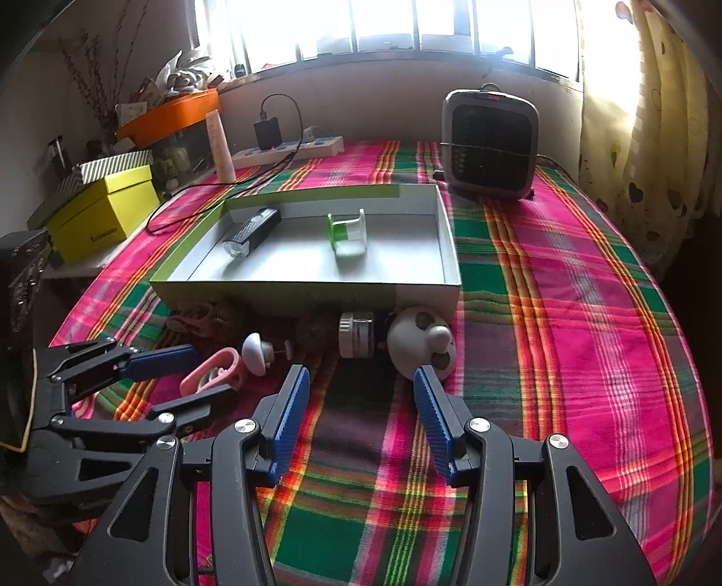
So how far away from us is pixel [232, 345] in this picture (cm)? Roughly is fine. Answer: Approximately 18 cm.
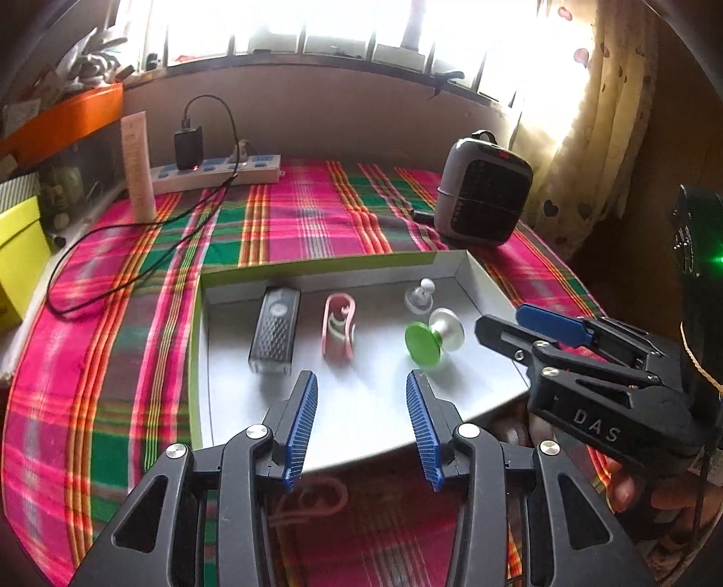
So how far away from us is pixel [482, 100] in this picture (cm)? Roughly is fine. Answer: Approximately 50 cm.
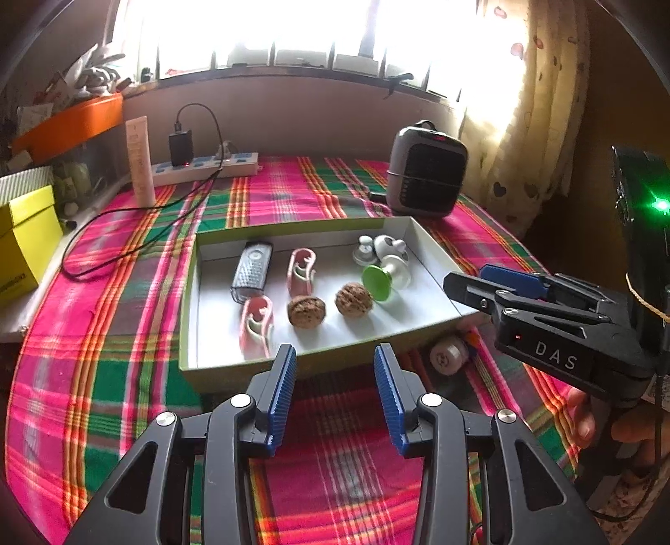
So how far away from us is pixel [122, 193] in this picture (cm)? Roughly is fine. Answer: Approximately 35 cm.
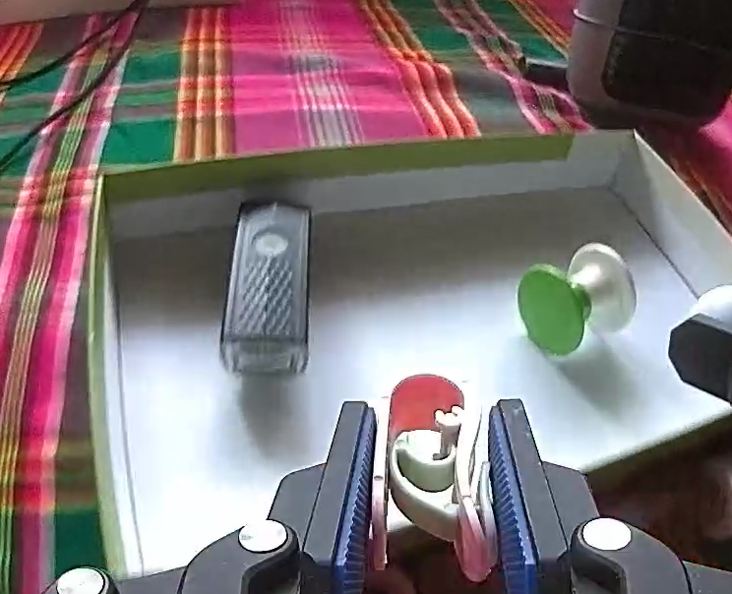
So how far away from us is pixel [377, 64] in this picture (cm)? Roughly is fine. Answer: Approximately 35 cm.
